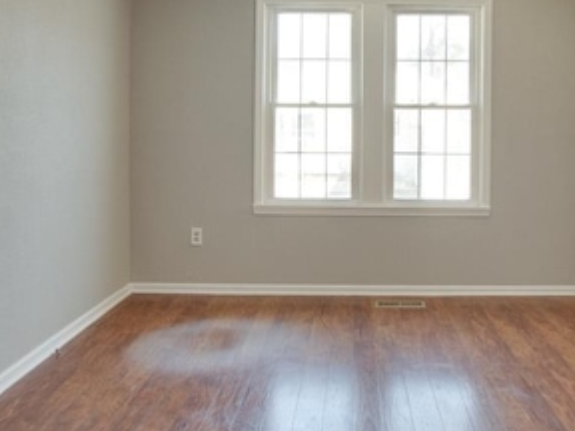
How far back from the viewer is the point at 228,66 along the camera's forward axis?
4731mm

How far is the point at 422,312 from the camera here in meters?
4.35

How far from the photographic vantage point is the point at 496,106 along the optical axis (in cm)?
454

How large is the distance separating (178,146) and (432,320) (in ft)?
7.23

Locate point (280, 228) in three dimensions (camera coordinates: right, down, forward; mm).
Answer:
(-32, 82, 4847)

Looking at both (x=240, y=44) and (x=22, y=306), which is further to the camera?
(x=240, y=44)

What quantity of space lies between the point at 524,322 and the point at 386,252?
1.13 meters

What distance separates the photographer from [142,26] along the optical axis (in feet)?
15.7

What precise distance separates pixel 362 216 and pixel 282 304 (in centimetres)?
84

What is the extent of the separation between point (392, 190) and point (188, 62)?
1.78 meters

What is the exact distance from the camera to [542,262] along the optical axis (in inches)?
183

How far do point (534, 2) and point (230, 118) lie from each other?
241cm

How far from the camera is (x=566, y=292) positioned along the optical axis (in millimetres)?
4648

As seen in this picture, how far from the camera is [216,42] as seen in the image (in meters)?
4.72

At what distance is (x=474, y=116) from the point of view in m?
4.65

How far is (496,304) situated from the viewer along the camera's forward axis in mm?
4505

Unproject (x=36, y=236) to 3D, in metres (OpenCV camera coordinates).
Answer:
(-1.29, 0.09, 3.64)

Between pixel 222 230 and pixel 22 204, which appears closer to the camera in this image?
pixel 22 204

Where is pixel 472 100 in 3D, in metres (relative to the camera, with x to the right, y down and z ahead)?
(1.40, -0.86, 4.64)

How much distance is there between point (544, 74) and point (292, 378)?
9.33ft

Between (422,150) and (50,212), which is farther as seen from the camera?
(422,150)
